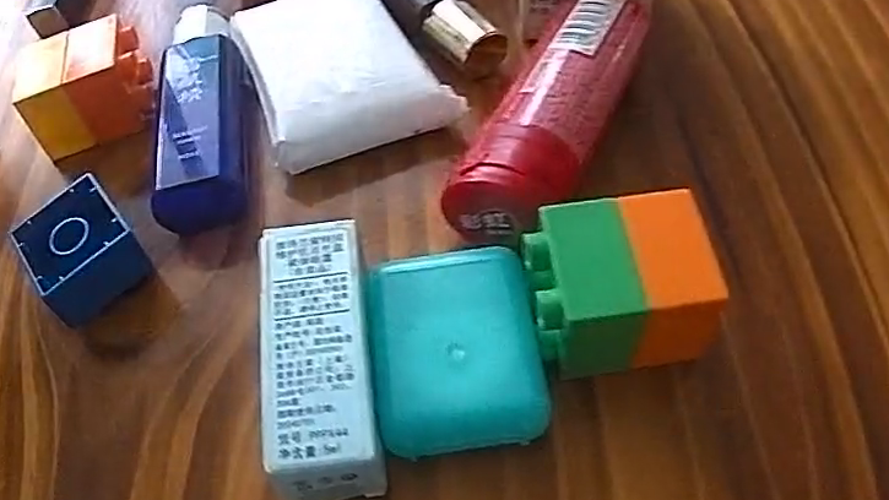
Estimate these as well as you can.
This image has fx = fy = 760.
Input: Counting pixel rows from the top of the image, which of the white packet at pixel column 341, row 82 or the red tube has the lower row index?
Output: the white packet
Input: Suppose the robot picks up the white packet at pixel column 341, row 82, then the red tube. Which way does its hand move between the picks, left or right?
Output: right
Input: Is it untrue that the white packet at pixel column 341, row 82 is not right of the red tube?
Output: no
Input: If rows were numbered upward starting from the bottom edge, which of the white packet at pixel column 341, row 82 or the red tube would be in a higher-numbered row?
Output: the white packet
